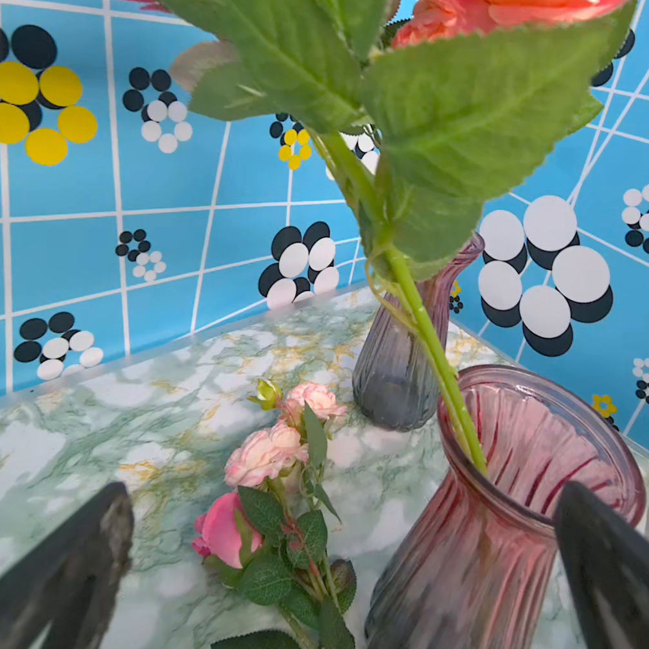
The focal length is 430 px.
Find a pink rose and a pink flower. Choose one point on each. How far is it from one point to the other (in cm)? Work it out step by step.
Pink rose: pixel (311, 394), depth ≈ 43.4 cm
Pink flower: pixel (273, 448), depth ≈ 37.9 cm
Gap in the image plane ≈ 4.3 cm
Depth gap = 43.4 − 37.9 = 5.5 cm
Straight-line distance = √(gap in the image plane² + depth gap²) = √(4.3² + 5.5²) = 7.0 cm
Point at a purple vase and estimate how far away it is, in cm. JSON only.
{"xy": [393, 373], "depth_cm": 46.5}
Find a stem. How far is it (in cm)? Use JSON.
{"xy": [462, 423], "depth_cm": 20.1}
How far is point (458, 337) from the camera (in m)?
0.677
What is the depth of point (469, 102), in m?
0.085
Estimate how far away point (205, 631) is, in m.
0.306
